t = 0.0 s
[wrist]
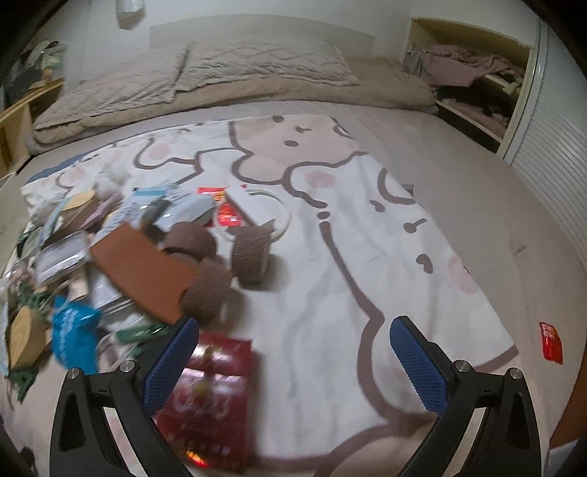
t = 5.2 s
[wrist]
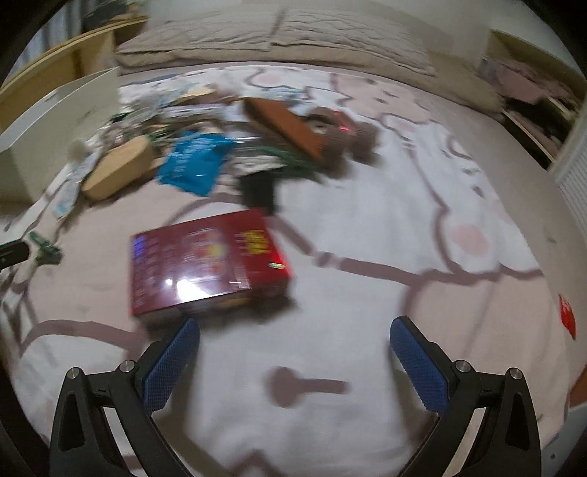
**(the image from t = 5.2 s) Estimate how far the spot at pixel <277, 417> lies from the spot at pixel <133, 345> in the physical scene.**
0.089 m.

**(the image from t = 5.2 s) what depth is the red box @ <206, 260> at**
0.113 m.

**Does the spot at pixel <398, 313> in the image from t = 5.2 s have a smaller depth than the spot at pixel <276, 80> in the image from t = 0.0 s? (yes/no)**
Yes.

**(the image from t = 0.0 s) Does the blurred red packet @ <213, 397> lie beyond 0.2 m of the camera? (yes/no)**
No.

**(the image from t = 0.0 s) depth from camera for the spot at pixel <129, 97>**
0.477 m.

